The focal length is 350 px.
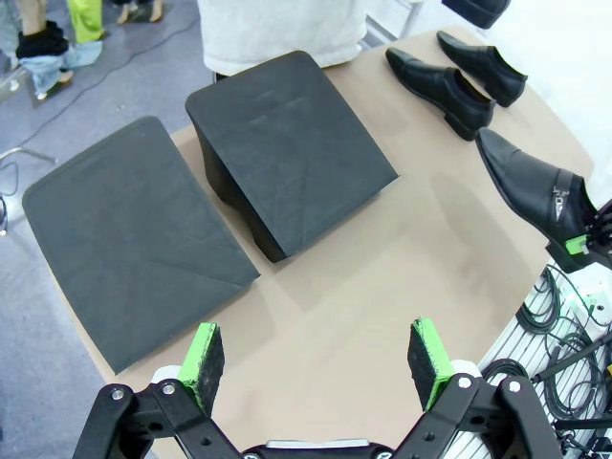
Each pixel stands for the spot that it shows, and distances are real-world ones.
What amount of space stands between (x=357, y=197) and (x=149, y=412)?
0.42 m

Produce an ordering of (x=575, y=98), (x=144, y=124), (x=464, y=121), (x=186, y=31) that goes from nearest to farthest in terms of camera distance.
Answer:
(x=144, y=124) → (x=464, y=121) → (x=575, y=98) → (x=186, y=31)

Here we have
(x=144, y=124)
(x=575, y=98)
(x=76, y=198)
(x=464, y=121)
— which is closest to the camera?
(x=76, y=198)

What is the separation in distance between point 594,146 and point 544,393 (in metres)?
1.22

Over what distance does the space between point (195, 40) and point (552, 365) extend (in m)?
2.35

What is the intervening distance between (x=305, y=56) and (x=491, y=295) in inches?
19.28

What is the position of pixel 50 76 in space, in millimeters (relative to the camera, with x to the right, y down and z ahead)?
(-1527, -937, 1493)

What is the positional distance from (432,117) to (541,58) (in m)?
1.05

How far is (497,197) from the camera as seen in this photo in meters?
0.60

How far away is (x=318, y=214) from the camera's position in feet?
1.47

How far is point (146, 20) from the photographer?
191.5cm

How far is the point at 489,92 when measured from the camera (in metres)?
0.72

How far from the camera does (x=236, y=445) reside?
0.38 m

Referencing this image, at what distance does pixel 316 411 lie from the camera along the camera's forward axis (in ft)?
1.34

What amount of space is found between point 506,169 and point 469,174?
179 millimetres

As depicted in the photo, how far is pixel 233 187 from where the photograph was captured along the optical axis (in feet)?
1.43

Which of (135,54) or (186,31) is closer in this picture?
(135,54)

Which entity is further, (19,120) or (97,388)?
(19,120)

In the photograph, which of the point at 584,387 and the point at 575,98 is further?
the point at 575,98

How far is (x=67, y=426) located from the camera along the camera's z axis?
0.98 meters

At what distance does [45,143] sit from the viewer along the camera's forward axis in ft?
4.76

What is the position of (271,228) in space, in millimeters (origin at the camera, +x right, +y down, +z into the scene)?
(-43, -6, 422)

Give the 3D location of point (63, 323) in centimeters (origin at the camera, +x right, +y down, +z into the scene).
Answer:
(-100.5, 37.5, 114.7)
